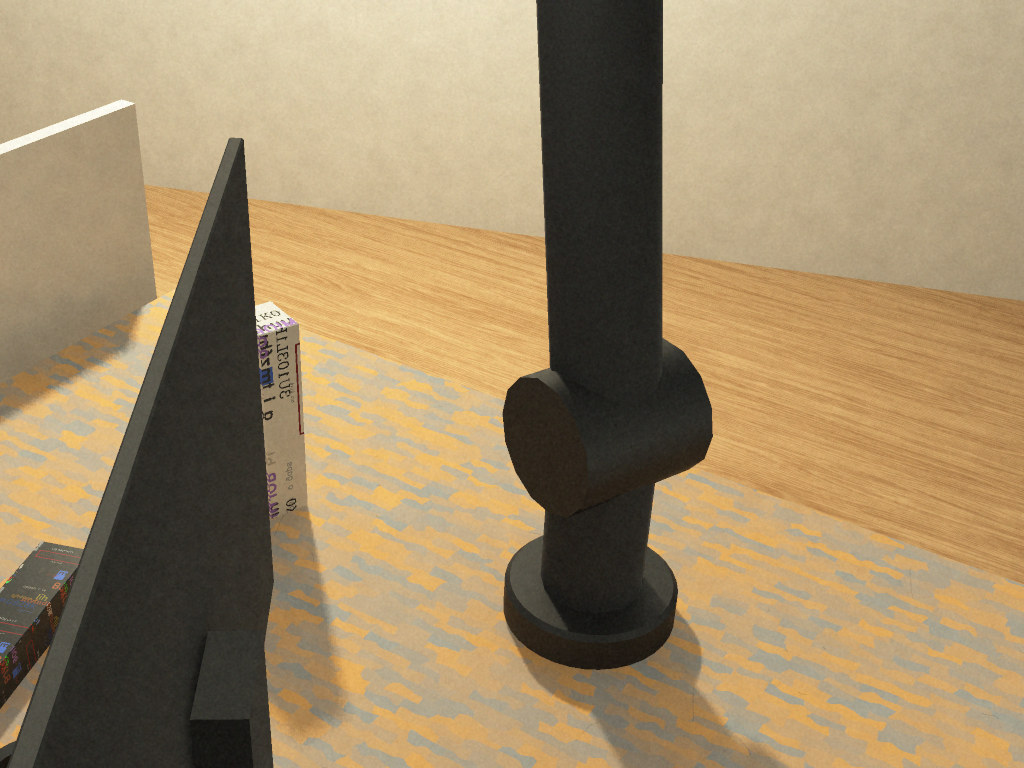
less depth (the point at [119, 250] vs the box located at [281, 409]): box located at [281, 409]
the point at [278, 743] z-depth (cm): 90.9
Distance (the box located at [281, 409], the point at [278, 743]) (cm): 28.5
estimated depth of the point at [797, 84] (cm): 296.9
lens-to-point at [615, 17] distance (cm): 78.9
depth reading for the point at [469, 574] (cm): 107.2
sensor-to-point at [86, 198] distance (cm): 138.5
